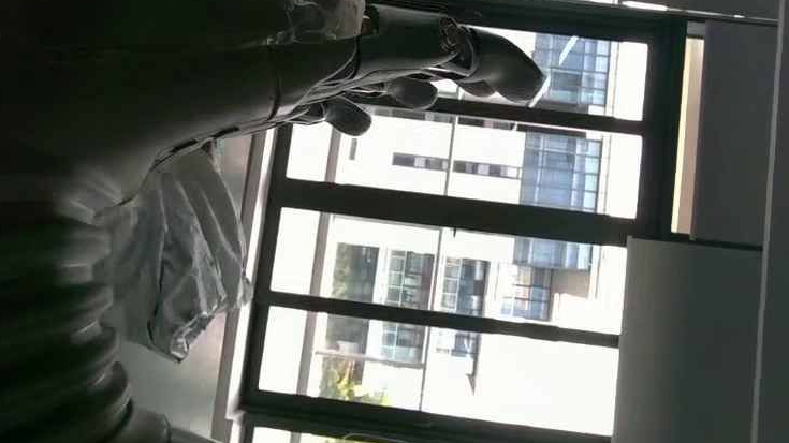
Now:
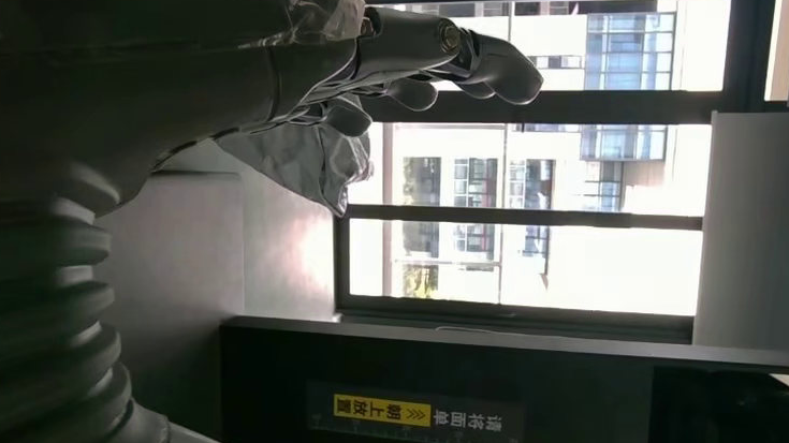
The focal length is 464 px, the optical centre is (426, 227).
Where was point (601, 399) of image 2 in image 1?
out of view
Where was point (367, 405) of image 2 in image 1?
out of view
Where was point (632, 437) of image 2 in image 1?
out of view
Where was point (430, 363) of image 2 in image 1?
out of view
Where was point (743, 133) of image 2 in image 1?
[654, 259]
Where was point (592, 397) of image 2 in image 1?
out of view
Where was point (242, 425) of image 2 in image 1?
out of view
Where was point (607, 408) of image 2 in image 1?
out of view
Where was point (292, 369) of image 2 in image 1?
out of view
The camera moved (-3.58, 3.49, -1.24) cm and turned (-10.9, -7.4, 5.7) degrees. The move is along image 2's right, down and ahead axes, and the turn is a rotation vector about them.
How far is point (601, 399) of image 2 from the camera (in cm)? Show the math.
In image 1: out of view, so can't triangulate
Depth by eye ≈ 36.4 cm
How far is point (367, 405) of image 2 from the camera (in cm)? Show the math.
In image 1: out of view, so can't triangulate
Depth by eye ≈ 39.7 cm
